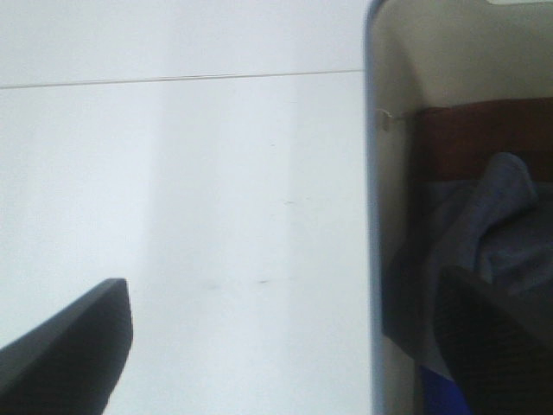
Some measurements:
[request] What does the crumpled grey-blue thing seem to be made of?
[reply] It seems to be made of soft fabric.
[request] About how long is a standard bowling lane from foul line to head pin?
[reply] It is about 18 metres, or 60 feet, long.
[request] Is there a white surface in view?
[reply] Yes, a smooth white surface fills much of the left side.
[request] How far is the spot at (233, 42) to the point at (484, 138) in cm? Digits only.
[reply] 29.3
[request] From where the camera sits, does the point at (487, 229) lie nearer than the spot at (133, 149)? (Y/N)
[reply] Y
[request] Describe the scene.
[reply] A plain white surface with a thin seam and a few faint marks takes up most of the left side. On the right is a pale-walled container or compartment holding crumpled grey-blue fabric, with something reddish-brown behind it. Dark gripper fingers show at the lower left and lower right.
